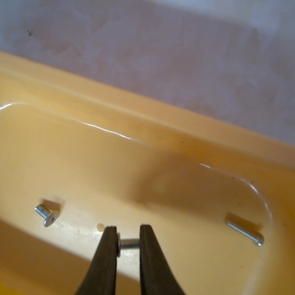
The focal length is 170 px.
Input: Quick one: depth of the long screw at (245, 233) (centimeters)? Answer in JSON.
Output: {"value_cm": 12.1}
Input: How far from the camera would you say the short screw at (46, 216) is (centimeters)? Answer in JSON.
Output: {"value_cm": 11.9}
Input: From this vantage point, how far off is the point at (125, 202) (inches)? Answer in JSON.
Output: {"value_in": 4.7}
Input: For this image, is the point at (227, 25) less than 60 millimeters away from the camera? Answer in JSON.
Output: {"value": false}
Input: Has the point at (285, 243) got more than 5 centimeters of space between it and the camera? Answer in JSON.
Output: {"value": true}
